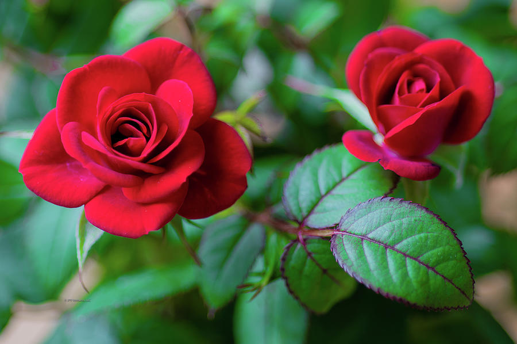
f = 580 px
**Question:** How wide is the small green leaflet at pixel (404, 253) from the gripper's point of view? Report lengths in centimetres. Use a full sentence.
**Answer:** Measured across, the small green leaflet at pixel (404, 253) comes to 1.9 centimeters.

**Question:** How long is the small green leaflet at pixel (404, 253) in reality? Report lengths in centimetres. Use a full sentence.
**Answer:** In the real world, the longest dimension of the small green leaflet at pixel (404, 253) is about 3.0 centimeters.

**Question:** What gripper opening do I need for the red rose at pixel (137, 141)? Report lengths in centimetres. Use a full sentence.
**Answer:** The true width of the red rose at pixel (137, 141) is 4.4 centimeters.

